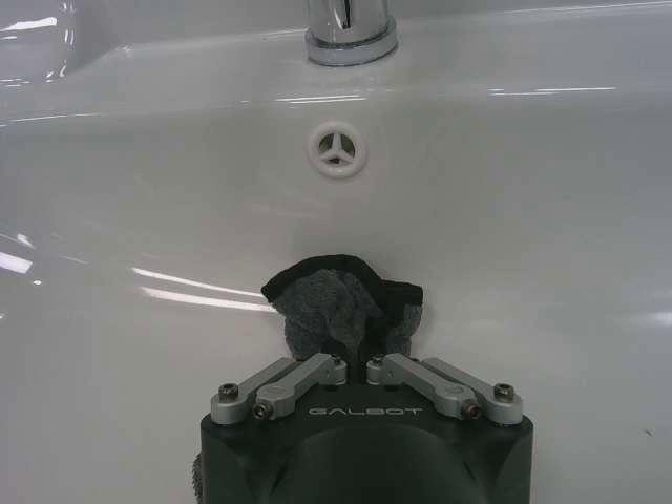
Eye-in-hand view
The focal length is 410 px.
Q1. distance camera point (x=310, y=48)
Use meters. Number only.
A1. 0.207

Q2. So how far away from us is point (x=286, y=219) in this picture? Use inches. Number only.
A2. 8.6

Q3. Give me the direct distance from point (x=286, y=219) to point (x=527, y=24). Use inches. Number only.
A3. 6.1

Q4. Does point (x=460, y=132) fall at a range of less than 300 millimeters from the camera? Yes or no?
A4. Yes.

